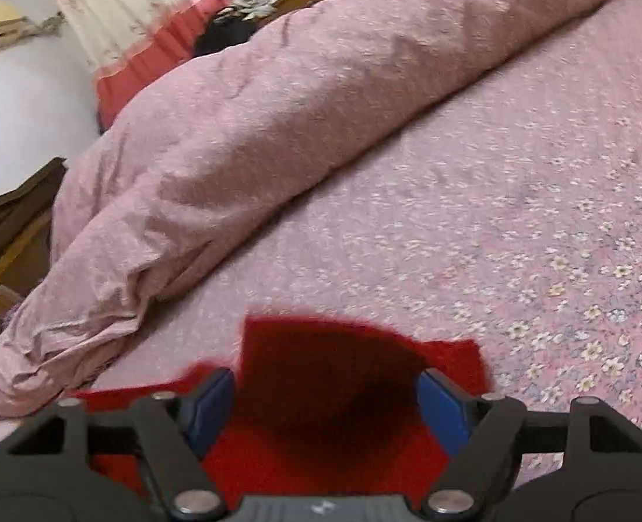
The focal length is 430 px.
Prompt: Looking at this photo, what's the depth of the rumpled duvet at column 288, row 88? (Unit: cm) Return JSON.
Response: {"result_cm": 51.1}

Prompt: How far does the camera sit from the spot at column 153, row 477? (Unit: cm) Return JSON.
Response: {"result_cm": 6.3}

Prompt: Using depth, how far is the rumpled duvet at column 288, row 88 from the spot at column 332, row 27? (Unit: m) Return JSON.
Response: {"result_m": 0.114}

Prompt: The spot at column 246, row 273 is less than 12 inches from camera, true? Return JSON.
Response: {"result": false}

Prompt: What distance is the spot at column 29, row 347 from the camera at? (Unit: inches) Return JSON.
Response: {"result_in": 30.7}

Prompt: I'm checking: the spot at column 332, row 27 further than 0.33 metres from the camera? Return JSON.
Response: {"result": true}

